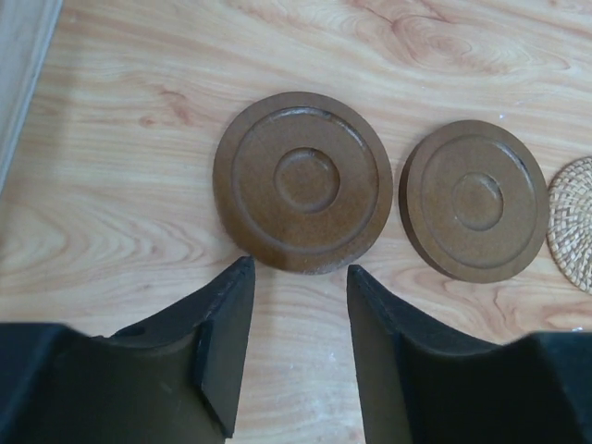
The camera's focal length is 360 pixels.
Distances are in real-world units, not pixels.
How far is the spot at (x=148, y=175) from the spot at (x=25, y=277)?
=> About 8.1 cm.
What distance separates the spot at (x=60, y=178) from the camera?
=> About 19.4 cm.
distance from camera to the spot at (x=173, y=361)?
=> About 6.3 cm.
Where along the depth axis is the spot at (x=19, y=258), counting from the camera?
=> About 18.5 cm.
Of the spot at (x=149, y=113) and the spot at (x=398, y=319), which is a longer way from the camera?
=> The spot at (x=149, y=113).
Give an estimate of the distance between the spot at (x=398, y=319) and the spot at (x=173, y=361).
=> About 5.2 cm.
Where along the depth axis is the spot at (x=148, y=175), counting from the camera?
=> About 20.4 cm.
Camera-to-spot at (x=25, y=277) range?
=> About 18.5 cm.
